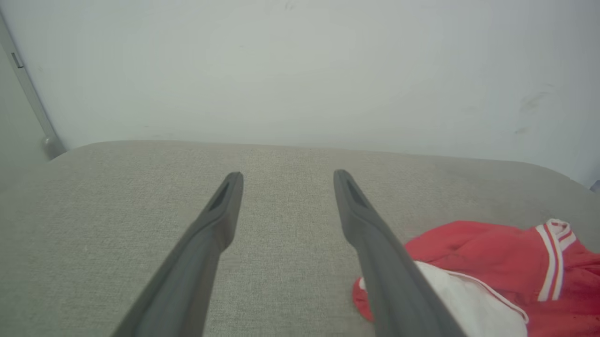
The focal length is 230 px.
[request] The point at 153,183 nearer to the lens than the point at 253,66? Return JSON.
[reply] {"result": true}
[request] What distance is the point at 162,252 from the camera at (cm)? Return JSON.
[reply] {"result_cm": 23.5}
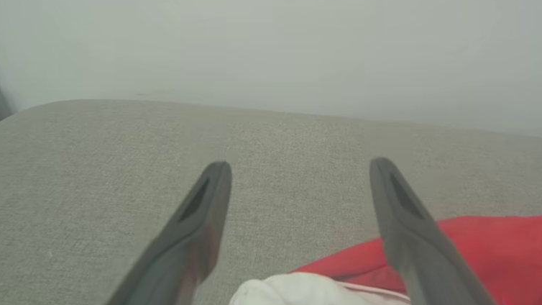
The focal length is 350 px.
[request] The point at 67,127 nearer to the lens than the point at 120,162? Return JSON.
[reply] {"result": false}
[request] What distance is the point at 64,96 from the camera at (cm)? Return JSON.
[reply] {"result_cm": 74.8}
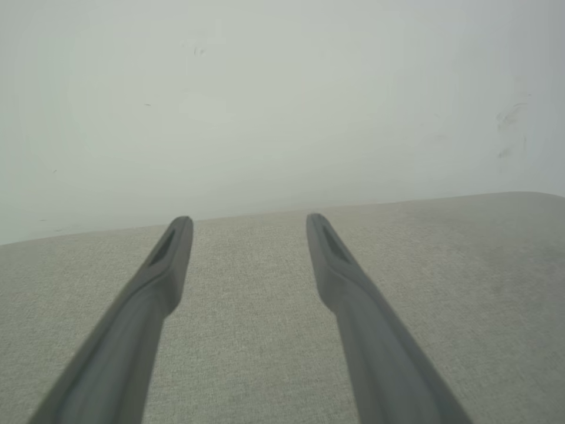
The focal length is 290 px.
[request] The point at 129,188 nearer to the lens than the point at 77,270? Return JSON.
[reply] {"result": false}
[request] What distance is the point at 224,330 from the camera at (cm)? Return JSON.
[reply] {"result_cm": 26.1}
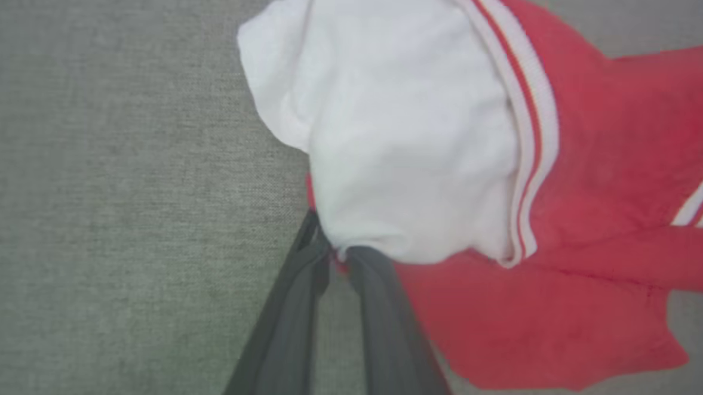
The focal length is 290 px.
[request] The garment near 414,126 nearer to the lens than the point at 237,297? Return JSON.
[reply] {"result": true}
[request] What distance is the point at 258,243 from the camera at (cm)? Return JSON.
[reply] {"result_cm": 11.8}
